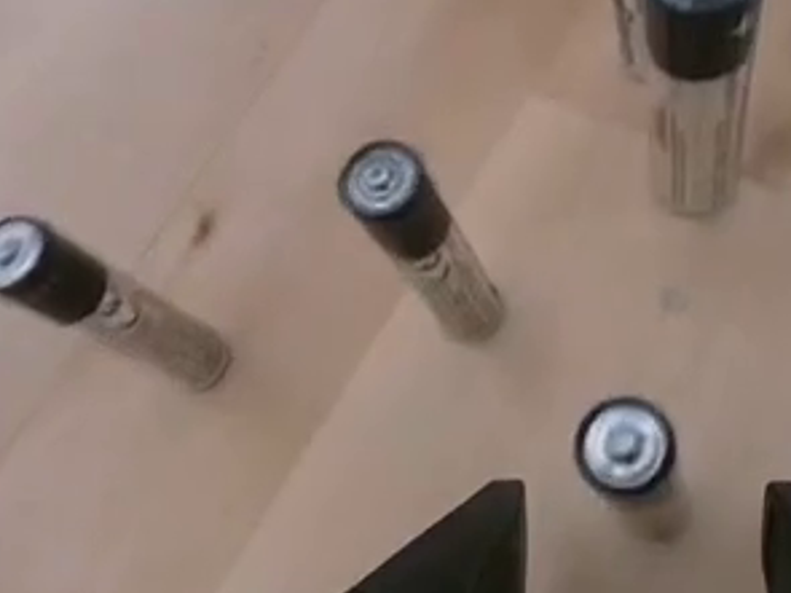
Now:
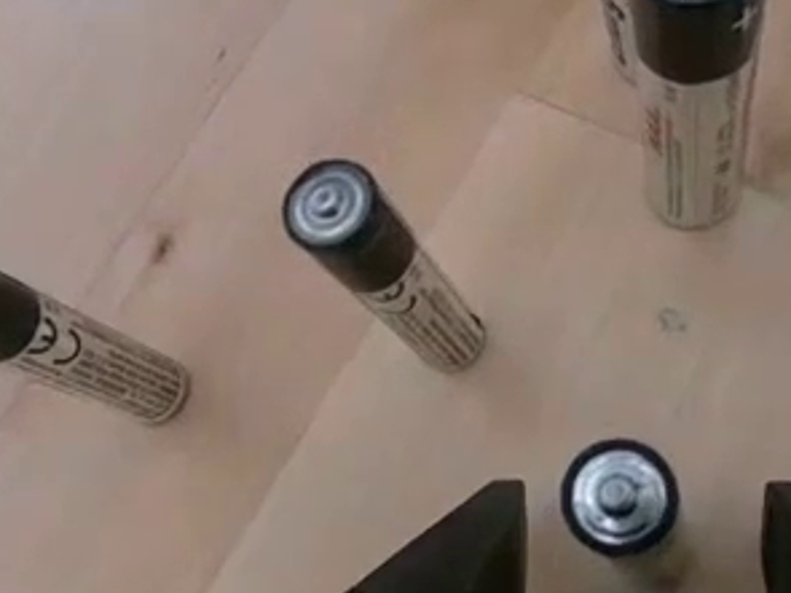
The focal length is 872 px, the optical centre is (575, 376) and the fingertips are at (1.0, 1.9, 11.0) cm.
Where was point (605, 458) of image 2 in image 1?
[613, 412]
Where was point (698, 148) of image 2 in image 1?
[699, 143]
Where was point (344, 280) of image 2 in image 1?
[389, 249]
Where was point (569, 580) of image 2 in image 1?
[578, 526]
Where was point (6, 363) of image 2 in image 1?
[77, 325]
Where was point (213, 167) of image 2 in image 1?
[253, 152]
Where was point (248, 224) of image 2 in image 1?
[283, 206]
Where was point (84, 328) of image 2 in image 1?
[143, 296]
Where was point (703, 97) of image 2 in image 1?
[704, 97]
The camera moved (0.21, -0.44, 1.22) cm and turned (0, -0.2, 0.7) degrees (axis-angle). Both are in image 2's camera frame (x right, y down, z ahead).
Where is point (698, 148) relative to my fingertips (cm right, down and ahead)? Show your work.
Match in image 1: (699, 143)
Lens distortion: small
With the camera's turn undone = (699, 143) rotated by (0, 0.2, -0.7) degrees = (699, 141)
Shift in y = 141 − 148 = -7 px, too small to triangulate
Depth ≈ 10.8 cm
Right of the camera = (x − centre x) × depth / focal length = (698 − 575) × 10.8 / 872 = 1.5 cm
Down from the camera = (y − centre y) × depth / focal length = (148 − 376) × 10.8 / 872 = -2.8 cm
Offset = (right, down, depth) − fingertips = (1.5, -2.8, 10.8) − (1.0, 1.9, 11.0) = (0.5, -4.7, -0.2) cm
If I closed now, would that point be between the fingertips? no
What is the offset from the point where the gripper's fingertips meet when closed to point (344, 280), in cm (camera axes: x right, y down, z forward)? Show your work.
Match in image 1: (389, 249)
Lens distortion: small
With the camera's turn undone = (389, 249) rotated by (0, 0.2, -0.7) degrees = (391, 251)
Shift in x = 391 − 344 = 47 px
Pixels from centre = 391 − 575 = -184 px
Depth = (focal length × move right − pixels from centre × move ahead) / shift = (872 × 0.21 − (-184) × 1.22) / 47 = (183.12 − (-224.48)) / 47 = 407.6 / 47 = 8.7 cm
Right of the camera = (x − centre x) × depth / focal length = (344 − 575) × 8.7 / 872 = -2.3 cm
Down from the camera = (y − centre y) × depth / focal length = (280 − 376) × 8.7 / 872 = -1.0 cm
Offset = (right, down, depth) − fingertips = (-2.3, -1.0, 8.7) − (1.0, 1.9, 11.0) = (-3.3, -2.9, -2.3) cm
If I closed now, would that point be between the fingertips? no
